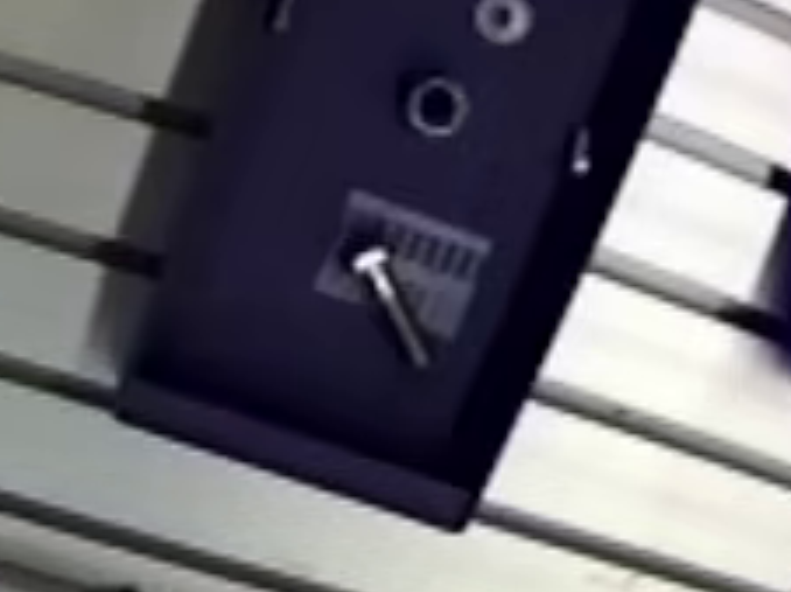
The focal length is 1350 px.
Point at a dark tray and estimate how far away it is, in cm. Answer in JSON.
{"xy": [271, 373], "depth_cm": 45.2}
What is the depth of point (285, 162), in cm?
42.3
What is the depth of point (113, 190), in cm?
43.3
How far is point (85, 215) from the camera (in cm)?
43.6
